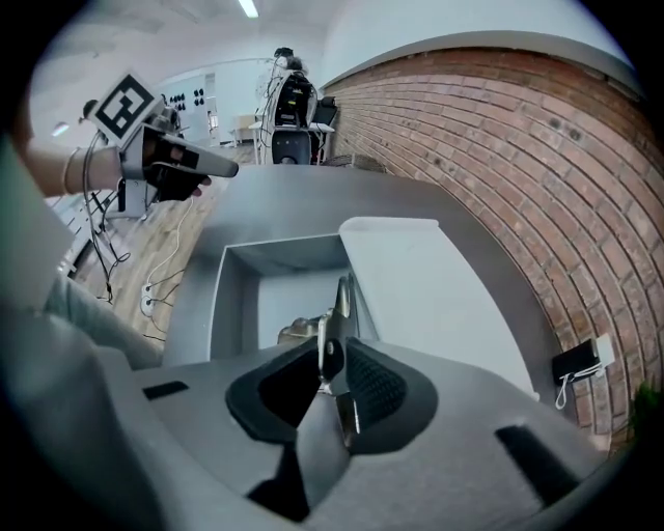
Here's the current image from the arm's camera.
(1) How far is point (x=435, y=244) located from the container floor at (x=280, y=297), in meters?
Solution: Around 0.188 m
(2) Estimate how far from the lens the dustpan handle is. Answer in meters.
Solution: I can't see the dustpan handle here.
